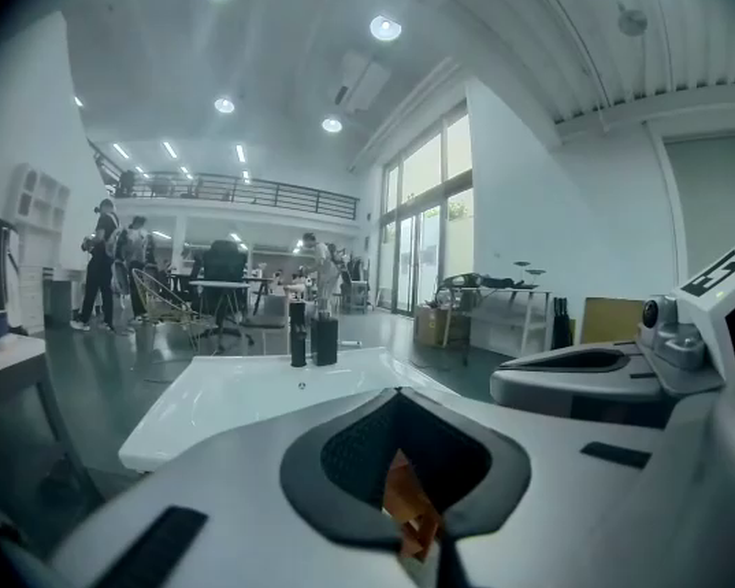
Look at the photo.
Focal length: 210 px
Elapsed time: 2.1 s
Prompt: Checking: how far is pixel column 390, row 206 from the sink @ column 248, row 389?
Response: approx. 5.74 metres

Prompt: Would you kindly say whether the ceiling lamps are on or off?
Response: They are on.

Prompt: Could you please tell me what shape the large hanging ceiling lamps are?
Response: Round

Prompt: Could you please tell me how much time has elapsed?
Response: 2.1 s

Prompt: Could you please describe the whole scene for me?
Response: This is a spacious indoor workspace with white walls, tall windows and a railed upper level. A white basin with two dark upright objects behind it sits near the camera, with grey and black equipment in the foreground. Several people are standing among desks and chairs in the background.

